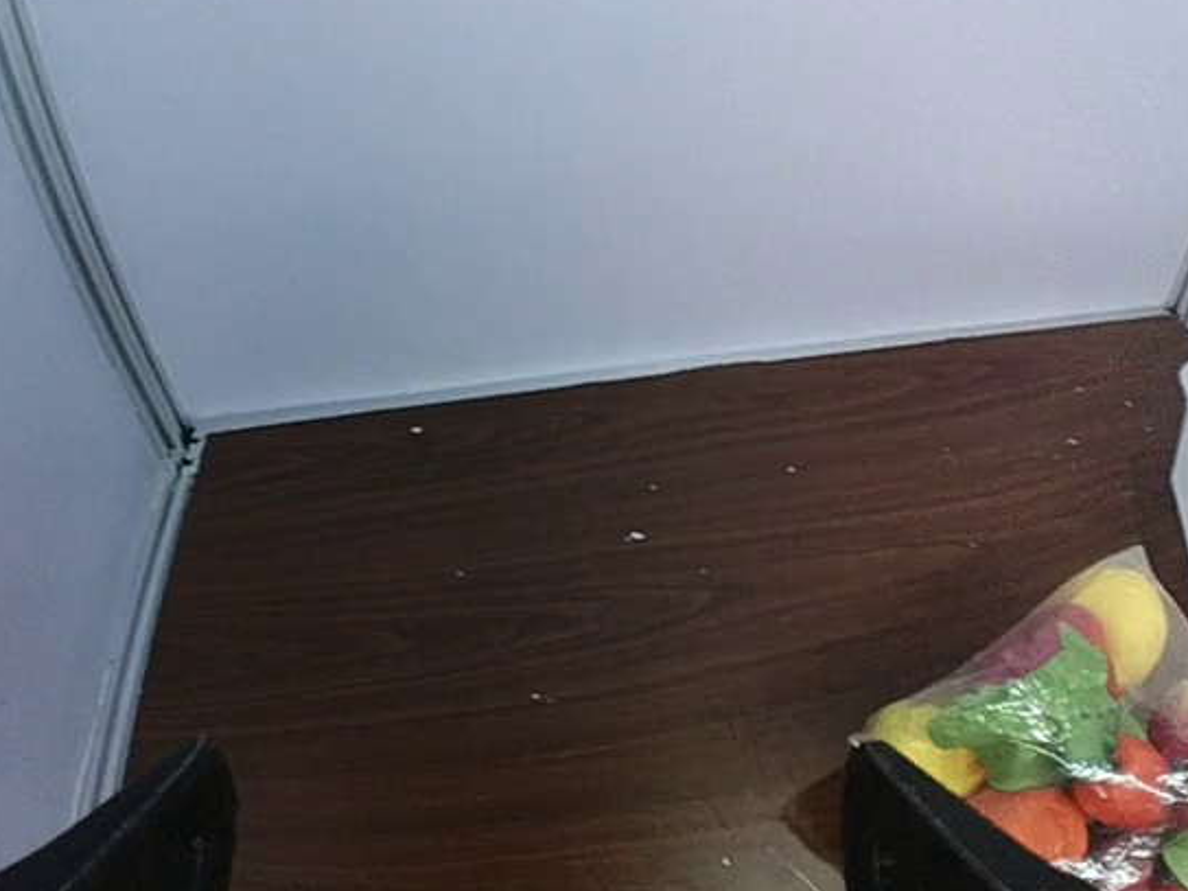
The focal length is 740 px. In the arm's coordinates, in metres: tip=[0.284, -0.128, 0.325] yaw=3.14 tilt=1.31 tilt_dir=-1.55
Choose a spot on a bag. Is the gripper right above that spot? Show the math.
Bag: pixel (1060, 743)
Where the gripper would land: below the picture
Error right in the picture ≈ 0.210 m
Error up in the picture ≈ 0.056 m
Picture right, in the arm's axes = (cos(yaw), sin(yaw)) = (cos(3.14), sin(3.14)) = (-1.000, 0.002)
Picture up, in the arm's axes = (-sin(yaw), cos(yaw)) = (-0.002, -1.000)
Move = error right × picture right + error up × picture up = 0.210 × (-1.000, 0.002) + 0.056 × (-0.002, -1.000) = (-0.210, -0.056) m
New position = tip + move = (0.284, -0.128) + (-0.210, -0.056) = (0.074, -0.184) m
Distance to move = √((-0.210)² + (-0.056)²) = 0.217 m
Lined up (within 0.02 m)? 0.217 ≥ 0.02, so no
